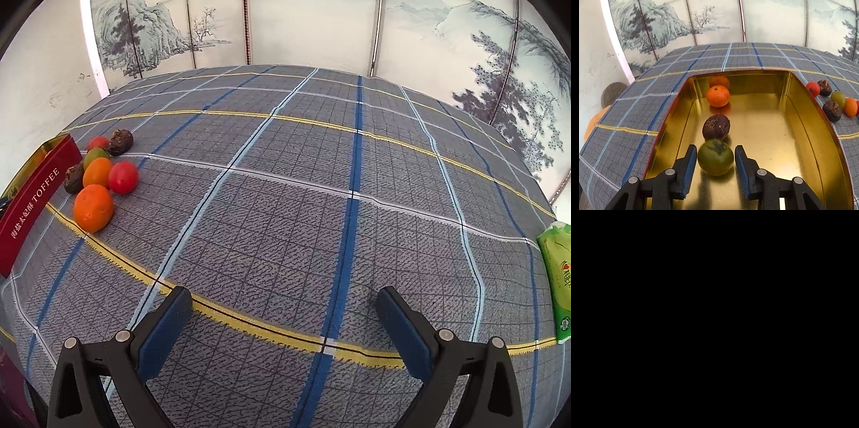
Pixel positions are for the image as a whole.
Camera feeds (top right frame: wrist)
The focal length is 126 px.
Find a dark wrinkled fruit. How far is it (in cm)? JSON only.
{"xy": [716, 127], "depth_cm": 14.4}
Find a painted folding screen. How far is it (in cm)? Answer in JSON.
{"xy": [735, 13], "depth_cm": 67.3}
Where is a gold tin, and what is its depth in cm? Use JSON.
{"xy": [806, 140], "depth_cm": 13.2}
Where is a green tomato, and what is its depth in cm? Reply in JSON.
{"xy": [716, 158], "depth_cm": 10.6}
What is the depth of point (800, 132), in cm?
14.4
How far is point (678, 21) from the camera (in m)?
0.889
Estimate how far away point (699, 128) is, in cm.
18.2
